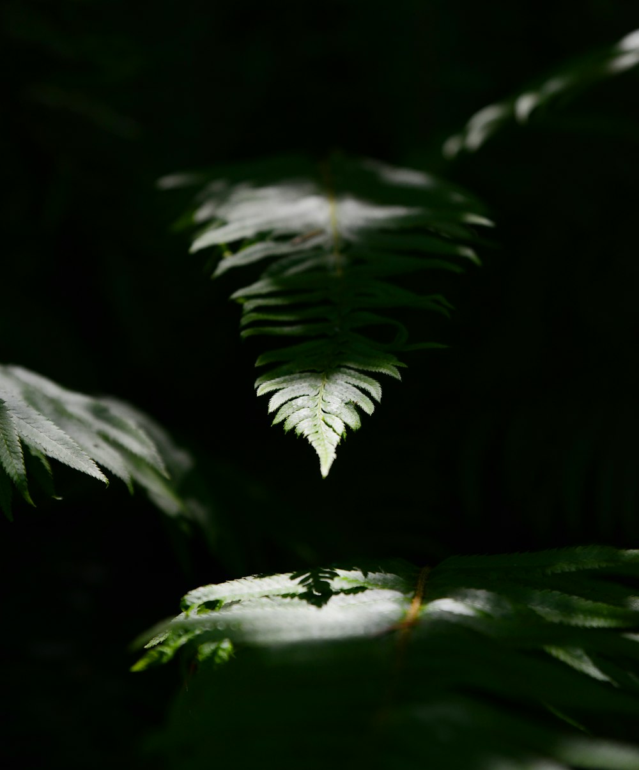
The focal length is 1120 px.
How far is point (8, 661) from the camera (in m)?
0.647
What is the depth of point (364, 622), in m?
0.355
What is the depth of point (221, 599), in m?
0.373
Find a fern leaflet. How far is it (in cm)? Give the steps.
Location: (333, 277)
Edges: (322, 473), (354, 161)
Span in the image = √((354 - 322)² + (473 - 161)²) = 314 px
True span ≈ 14.0 cm
Depth = focal length · true span / span in the image = 1120 · 14.0 / 314 = 49.9 cm
